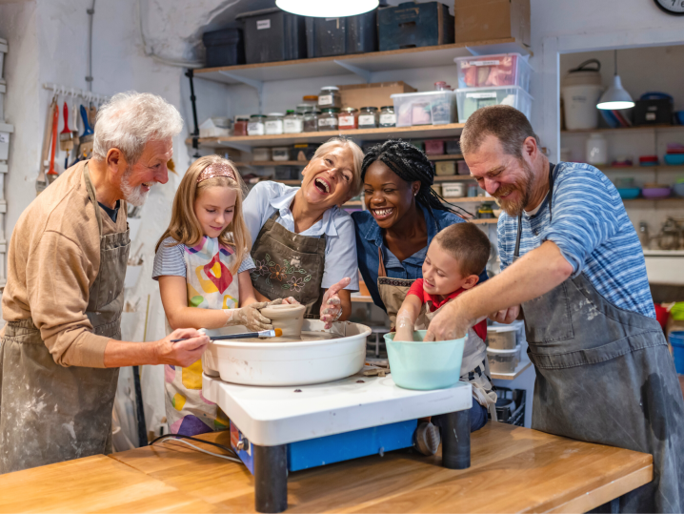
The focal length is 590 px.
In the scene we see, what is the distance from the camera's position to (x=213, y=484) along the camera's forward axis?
1.38m

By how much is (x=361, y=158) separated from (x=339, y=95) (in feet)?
6.11

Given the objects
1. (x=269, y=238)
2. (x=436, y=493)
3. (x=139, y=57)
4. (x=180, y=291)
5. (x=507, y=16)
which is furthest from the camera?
(x=139, y=57)

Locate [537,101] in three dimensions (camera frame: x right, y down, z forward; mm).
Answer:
(1251, -992, 3750)

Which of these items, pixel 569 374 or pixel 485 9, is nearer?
pixel 569 374

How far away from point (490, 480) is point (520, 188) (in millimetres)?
751

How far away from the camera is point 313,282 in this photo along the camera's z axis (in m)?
2.25

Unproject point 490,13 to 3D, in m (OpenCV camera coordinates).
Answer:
(0.84, -1.38, 3.34)

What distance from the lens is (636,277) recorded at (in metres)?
1.55

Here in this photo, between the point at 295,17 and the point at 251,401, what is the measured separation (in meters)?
3.26

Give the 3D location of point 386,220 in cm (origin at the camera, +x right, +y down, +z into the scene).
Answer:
(16, -13, 212)

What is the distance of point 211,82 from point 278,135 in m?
0.92

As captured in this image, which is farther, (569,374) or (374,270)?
(374,270)

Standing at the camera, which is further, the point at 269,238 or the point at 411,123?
the point at 411,123

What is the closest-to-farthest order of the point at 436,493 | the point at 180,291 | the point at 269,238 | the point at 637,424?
the point at 436,493, the point at 637,424, the point at 180,291, the point at 269,238

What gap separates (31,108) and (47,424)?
244cm

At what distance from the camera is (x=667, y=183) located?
229 inches

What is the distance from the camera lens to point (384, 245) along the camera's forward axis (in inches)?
86.7

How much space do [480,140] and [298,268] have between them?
92 cm

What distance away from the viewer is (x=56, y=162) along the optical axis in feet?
11.7

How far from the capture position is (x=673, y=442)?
59.2 inches

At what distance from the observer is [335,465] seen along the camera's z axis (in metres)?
1.46

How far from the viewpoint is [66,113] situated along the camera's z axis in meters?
3.57
